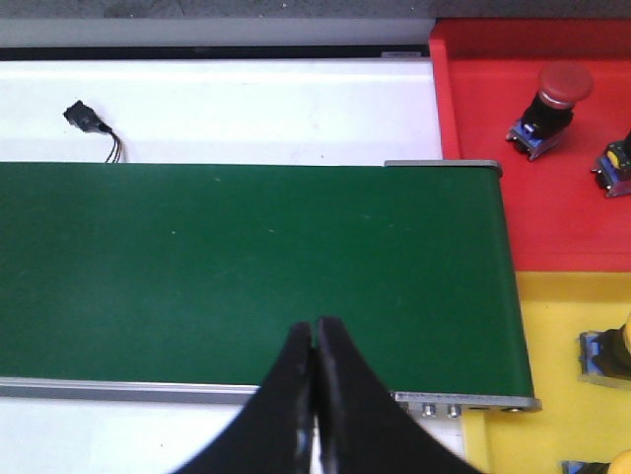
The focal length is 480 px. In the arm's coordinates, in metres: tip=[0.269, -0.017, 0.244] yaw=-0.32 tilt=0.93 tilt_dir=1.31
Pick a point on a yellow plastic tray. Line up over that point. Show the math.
Yellow plastic tray: pixel (584, 420)
Where the gripper would land: (350, 451)
Offset right in the image ≈ 0.145 m
Offset up in the image ≈ 0.021 m
Image right, in the arm's axes = (cos(yaw), sin(yaw)) = (cos(-0.32), sin(-0.32)) = (0.949, -0.315)
Image up, in the arm's axes = (-sin(yaw), cos(yaw)) = (0.315, 0.949)
Move = offset right × image right + offset up × image up = 0.145 × (0.949, -0.315) + 0.021 × (0.315, 0.949) = (0.144, -0.026) m
New position = tip + move = (0.269, -0.017) + (0.144, -0.026) = (0.413, -0.043) m
Length of the move = √(0.144² + (-0.026)²) = 0.146 m
Lined up already (within 0.02 m)? 0.146 ≥ 0.02, so no
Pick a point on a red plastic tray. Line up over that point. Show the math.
Red plastic tray: pixel (564, 224)
Where the gripper would land: (350, 451)
Offset right in the image ≈ 0.170 m
Offset up in the image ≈ 0.158 m
Image right, in the arm's axes = (cos(yaw), sin(yaw)) = (cos(-0.32), sin(-0.32)) = (0.949, -0.315)
Image up, in the arm's axes = (-sin(yaw), cos(yaw)) = (0.315, 0.949)
Move = offset right × image right + offset up × image up = 0.170 × (0.949, -0.315) + 0.158 × (0.315, 0.949) = (0.211, 0.096) m
New position = tip + move = (0.269, -0.017) + (0.211, 0.096) = (0.480, 0.079) m
Length of the move = √(0.211² + 0.096²) = 0.232 m
Lined up already (within 0.02 m)? 0.232 ≥ 0.02, so no
